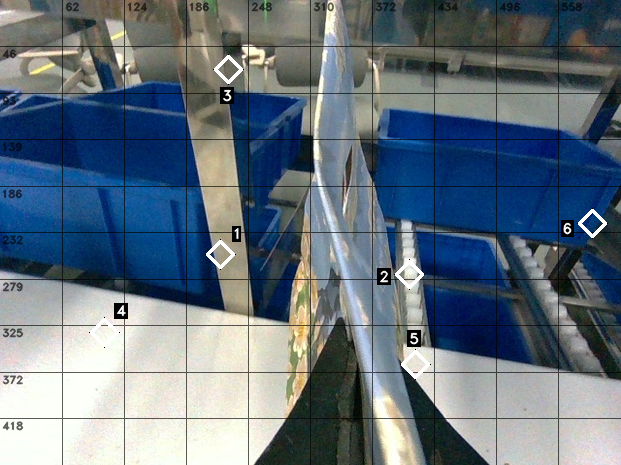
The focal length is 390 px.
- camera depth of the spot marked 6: 73.8 cm.
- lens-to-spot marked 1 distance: 39.4 cm.
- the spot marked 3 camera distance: 27.8 cm.
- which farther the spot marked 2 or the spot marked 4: The spot marked 2.
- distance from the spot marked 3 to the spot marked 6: 75.3 cm.
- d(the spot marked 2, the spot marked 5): 23.8 cm.
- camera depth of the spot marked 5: 42.2 cm.
